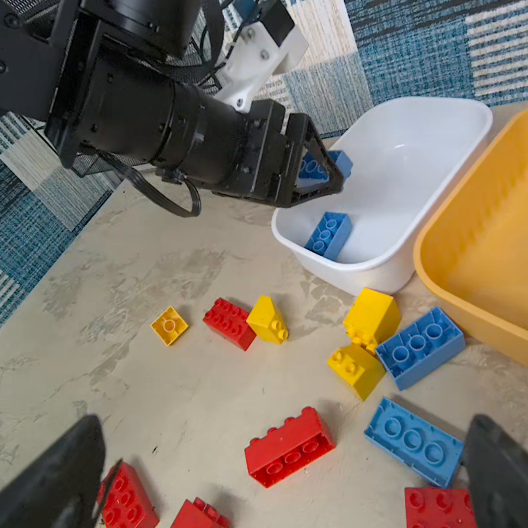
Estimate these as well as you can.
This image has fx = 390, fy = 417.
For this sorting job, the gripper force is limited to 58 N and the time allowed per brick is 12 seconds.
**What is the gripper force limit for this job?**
The gripper force limit is 58 N.

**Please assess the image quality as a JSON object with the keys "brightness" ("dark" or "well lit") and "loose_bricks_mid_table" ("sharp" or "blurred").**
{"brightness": "well lit", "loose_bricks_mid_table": "sharp"}

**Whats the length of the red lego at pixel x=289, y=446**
6.6 cm.

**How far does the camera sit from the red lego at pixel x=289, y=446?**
29.6 cm.

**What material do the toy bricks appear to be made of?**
The toy bricks appear to be made of plastic.

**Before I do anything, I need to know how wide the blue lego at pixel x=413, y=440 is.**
3.2 cm.

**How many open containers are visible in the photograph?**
Two open containers are visible.

